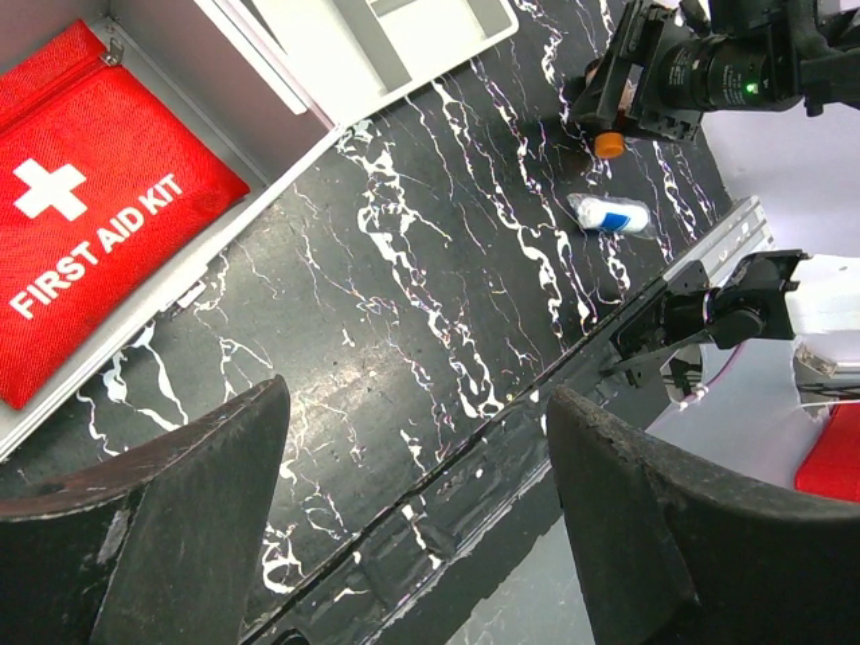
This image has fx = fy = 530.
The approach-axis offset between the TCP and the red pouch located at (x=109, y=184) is 17.1 centimetres.
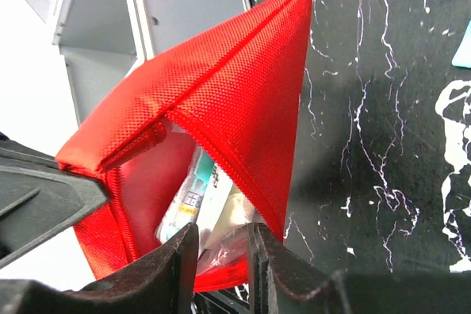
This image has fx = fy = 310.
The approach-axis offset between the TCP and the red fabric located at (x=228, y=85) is 2.2 centimetres.
